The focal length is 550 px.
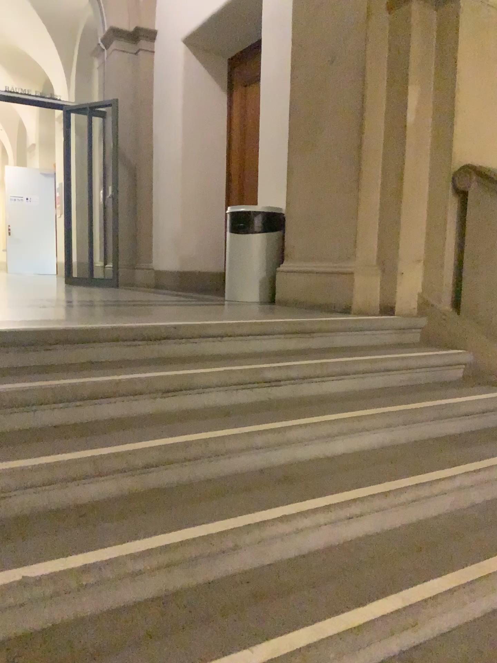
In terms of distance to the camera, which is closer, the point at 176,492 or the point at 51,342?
the point at 176,492

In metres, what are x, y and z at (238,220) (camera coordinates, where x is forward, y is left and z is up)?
(4.30, 0.07, 0.81)

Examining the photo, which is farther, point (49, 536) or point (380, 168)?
point (380, 168)

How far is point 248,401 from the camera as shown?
7.16 ft

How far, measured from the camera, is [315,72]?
3.49 meters

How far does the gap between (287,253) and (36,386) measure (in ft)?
7.47

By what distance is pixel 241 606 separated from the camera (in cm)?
143

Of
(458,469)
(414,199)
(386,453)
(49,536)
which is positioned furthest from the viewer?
(414,199)

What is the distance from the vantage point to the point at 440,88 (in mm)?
3084

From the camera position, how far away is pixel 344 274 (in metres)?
3.31

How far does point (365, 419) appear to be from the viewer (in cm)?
217

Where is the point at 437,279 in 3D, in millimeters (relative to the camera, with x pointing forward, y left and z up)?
(3180, -1098, 257)

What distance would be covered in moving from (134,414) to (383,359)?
52.5 inches

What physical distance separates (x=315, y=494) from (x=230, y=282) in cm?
278

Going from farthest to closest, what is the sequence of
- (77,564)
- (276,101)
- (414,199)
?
(276,101)
(414,199)
(77,564)

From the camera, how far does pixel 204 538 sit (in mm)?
1501

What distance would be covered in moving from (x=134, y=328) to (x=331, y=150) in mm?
1746

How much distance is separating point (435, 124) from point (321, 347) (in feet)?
4.81

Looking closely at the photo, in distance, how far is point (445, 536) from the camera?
1834mm

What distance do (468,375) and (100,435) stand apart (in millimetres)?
1904

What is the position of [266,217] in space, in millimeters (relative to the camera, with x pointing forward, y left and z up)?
(4152, -145, 805)

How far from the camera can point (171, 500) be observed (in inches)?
66.6

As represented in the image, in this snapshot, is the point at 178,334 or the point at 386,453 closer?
the point at 386,453
